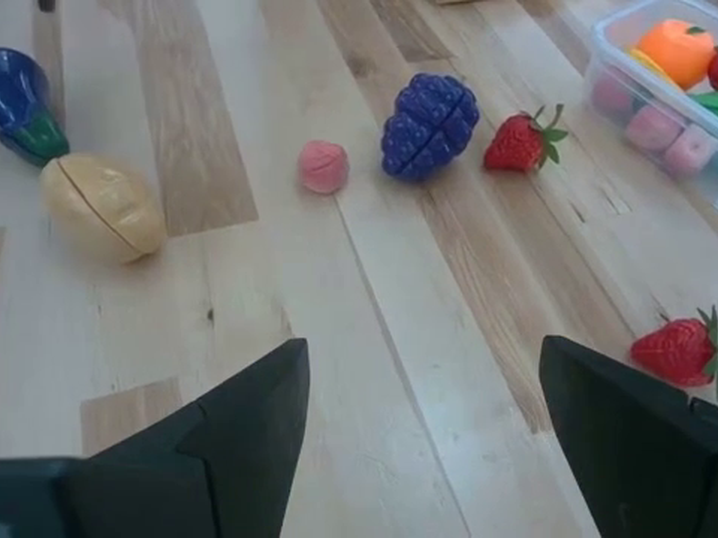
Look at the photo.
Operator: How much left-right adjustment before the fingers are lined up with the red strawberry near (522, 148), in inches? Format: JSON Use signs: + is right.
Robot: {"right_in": 2.9}
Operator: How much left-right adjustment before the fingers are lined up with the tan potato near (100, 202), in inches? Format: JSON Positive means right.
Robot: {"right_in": -5.1}
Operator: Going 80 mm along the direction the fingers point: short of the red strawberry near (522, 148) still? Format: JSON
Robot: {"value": true}
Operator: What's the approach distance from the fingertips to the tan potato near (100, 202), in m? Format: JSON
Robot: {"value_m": 0.108}
